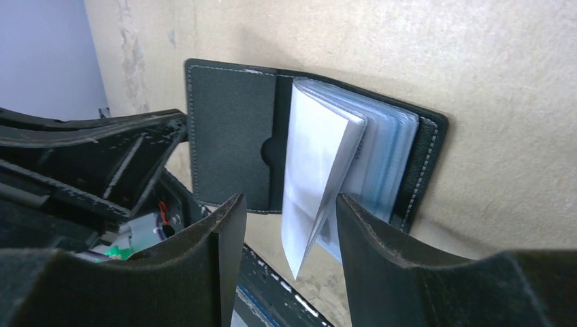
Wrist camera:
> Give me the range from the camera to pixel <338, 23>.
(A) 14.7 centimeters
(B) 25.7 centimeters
A
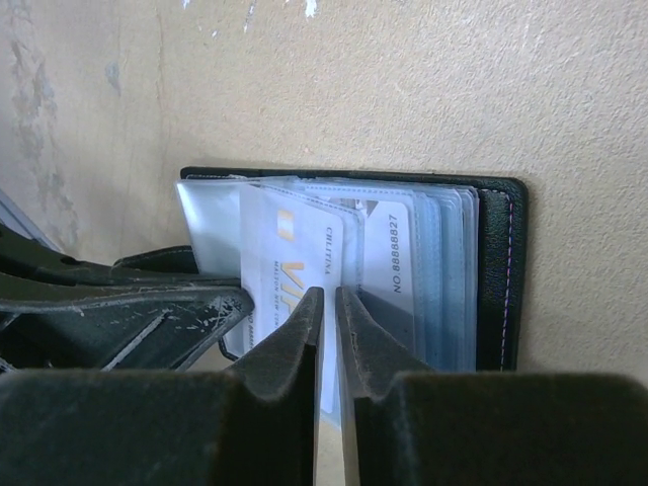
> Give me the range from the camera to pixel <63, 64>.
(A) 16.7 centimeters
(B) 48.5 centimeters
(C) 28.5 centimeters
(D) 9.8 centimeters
C
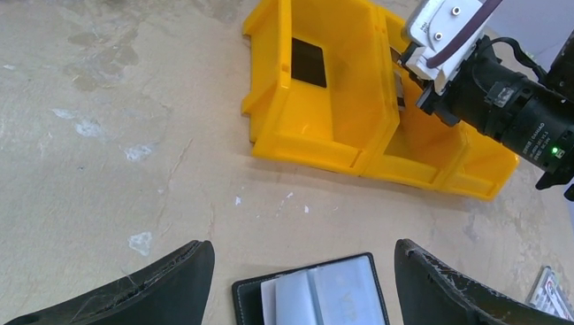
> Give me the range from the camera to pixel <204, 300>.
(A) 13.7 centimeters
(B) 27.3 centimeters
A
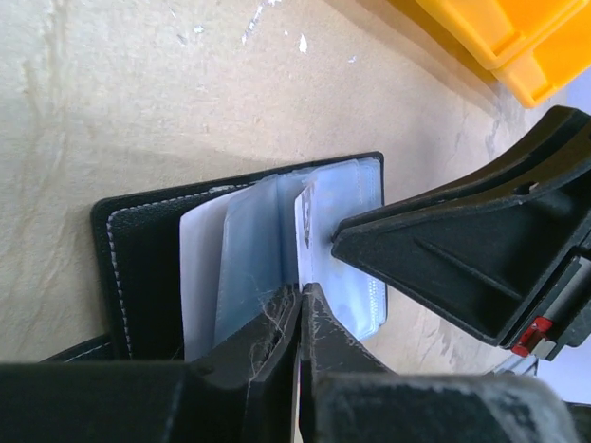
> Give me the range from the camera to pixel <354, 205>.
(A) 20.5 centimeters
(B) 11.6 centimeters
A
